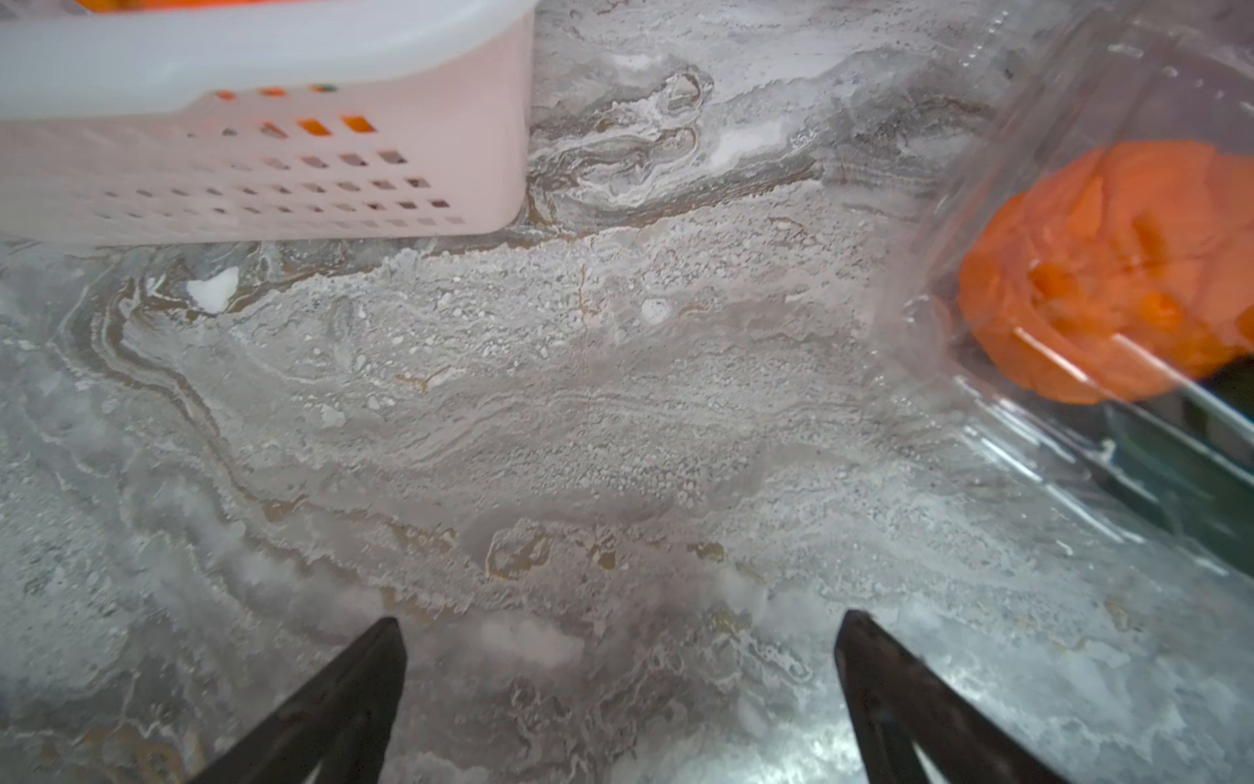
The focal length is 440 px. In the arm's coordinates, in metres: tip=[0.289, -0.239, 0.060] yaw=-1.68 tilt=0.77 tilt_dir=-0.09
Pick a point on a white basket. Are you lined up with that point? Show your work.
White basket: pixel (311, 118)
Going straight down, the gripper lands at: (625, 600)
Gap right in the picture: about -0.070 m
Gap up in the picture: about 0.104 m
Picture right, in the arm's axes = (cos(yaw), sin(yaw)) = (cos(-1.68), sin(-1.68)) = (-0.109, -0.994)
Picture up, in the arm's axes = (-sin(yaw), cos(yaw)) = (0.994, -0.109)
Move = gap right * picture right + gap up * picture up = -0.070 * (-0.109, -0.994) + 0.104 * (0.994, -0.109) = (0.111, 0.058) m
New position = tip + move = (0.289, -0.239) + (0.111, 0.058) = (0.400, -0.181) m
Length of the move = sqrt(0.111^2 + 0.058^2) = 0.125 m
Lined up (within 0.02 m)? 0.125 >= 0.02, so no
